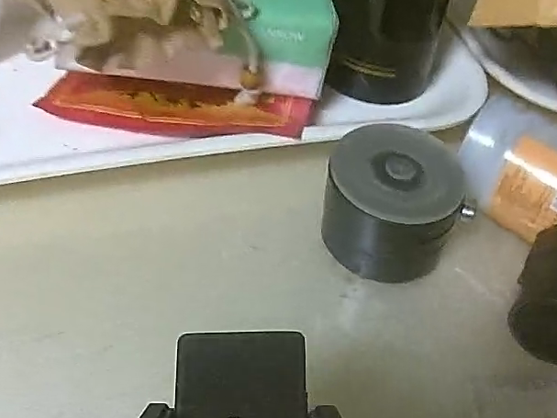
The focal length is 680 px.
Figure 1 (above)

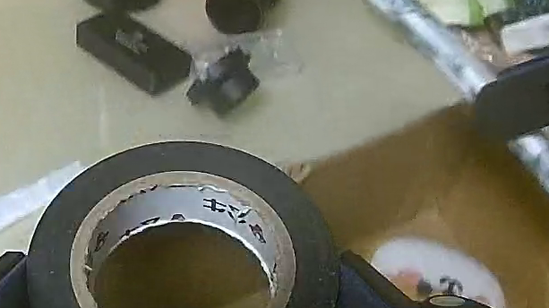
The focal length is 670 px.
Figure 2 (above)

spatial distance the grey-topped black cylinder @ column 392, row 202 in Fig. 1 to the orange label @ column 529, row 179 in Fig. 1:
6.5 cm
